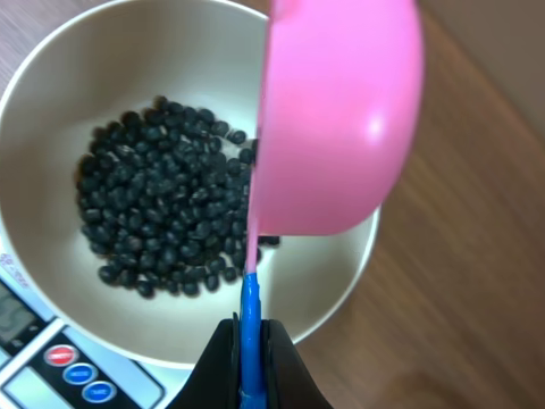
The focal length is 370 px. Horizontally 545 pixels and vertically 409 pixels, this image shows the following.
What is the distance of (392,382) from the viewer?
0.918 ft

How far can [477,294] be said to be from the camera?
0.326 metres

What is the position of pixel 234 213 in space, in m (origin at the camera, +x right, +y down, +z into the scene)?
(-0.022, 0.005, 0.212)

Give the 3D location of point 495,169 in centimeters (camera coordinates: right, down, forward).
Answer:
(21.5, -3.4, 36.6)

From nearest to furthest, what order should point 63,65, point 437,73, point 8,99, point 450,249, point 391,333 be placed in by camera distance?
point 8,99
point 63,65
point 391,333
point 450,249
point 437,73

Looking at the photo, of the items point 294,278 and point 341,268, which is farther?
point 294,278

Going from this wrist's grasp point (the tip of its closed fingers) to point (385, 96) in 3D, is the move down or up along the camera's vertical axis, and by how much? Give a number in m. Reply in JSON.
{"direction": "up", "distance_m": 0.060}

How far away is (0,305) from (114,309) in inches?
3.16

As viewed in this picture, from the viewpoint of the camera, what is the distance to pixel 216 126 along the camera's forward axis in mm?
226

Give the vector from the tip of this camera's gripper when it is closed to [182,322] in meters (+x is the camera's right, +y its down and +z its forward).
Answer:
(-0.038, 0.022, 0.081)

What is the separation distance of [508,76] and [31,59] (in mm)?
415

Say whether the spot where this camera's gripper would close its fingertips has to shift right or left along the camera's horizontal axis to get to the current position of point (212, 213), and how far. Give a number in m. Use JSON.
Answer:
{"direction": "left", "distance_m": 0.028}

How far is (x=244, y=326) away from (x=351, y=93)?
2.31 inches

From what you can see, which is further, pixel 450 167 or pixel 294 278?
pixel 450 167

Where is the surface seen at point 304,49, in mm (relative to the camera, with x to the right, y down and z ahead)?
(7, -36, 85)

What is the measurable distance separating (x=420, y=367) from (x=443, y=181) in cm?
16.0

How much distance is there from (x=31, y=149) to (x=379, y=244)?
0.815ft

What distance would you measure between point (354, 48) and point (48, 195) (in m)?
0.148

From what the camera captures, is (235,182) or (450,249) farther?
(450,249)

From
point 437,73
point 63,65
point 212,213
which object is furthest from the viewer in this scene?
point 437,73

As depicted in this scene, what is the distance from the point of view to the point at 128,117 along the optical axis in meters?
0.206

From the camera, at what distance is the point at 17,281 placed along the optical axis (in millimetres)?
190

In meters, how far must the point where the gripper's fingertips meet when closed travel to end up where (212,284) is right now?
0.112

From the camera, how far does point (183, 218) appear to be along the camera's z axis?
0.195 metres

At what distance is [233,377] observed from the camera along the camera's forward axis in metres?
0.065

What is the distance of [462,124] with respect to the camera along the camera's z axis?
0.364 metres

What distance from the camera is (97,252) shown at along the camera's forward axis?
0.598ft
